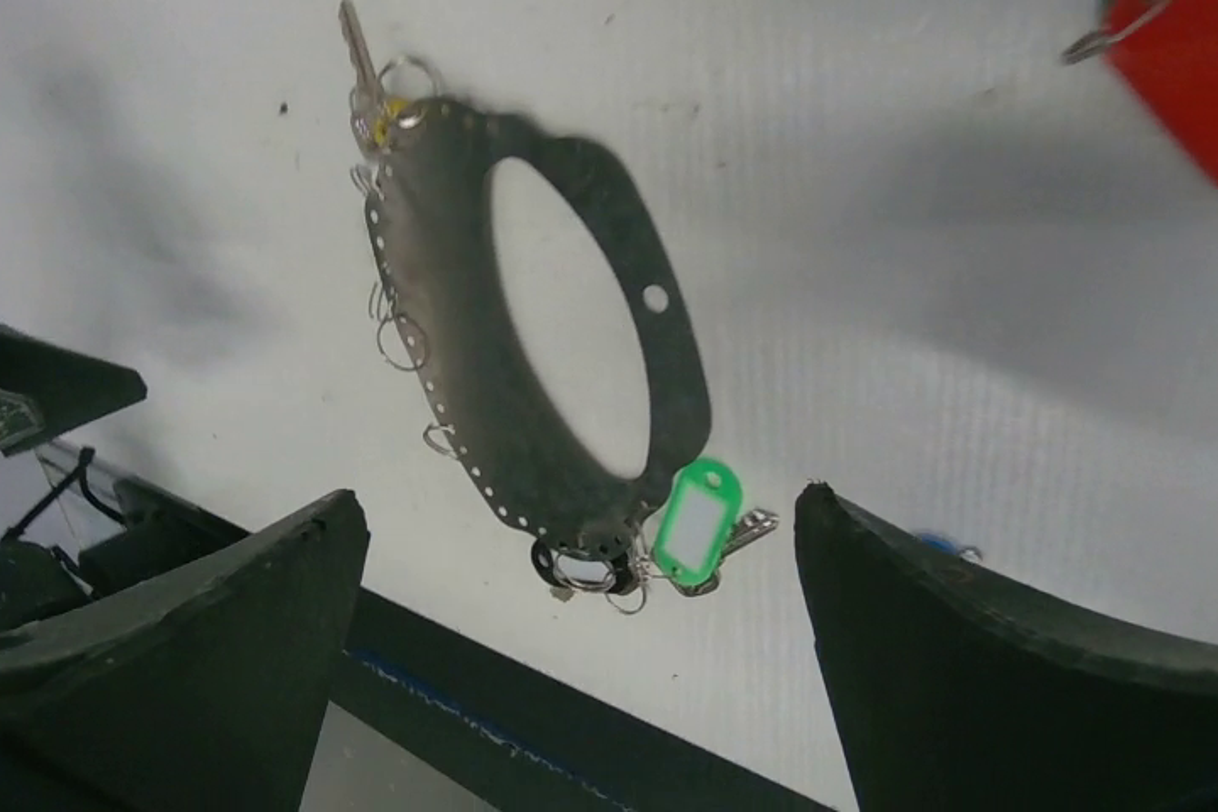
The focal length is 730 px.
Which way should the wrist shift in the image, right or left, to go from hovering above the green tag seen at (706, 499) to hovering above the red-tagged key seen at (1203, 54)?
Right.

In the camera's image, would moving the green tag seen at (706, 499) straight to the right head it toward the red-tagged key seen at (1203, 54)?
Yes.

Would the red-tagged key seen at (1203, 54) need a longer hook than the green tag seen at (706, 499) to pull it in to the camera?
No.

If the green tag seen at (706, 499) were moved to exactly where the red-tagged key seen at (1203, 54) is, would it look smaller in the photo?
No.

